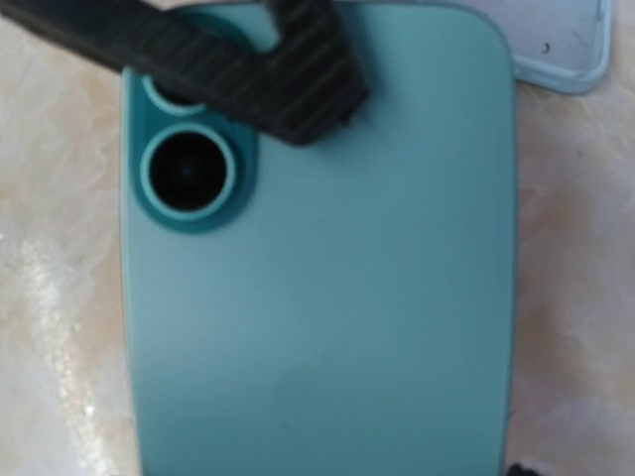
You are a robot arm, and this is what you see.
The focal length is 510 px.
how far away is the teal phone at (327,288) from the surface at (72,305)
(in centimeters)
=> Approximately 11.0 cm
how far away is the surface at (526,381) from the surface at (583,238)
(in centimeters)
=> Approximately 5.2 cm
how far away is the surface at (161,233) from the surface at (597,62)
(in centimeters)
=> Approximately 17.4 cm
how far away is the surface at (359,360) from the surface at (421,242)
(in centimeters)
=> Approximately 2.4 cm
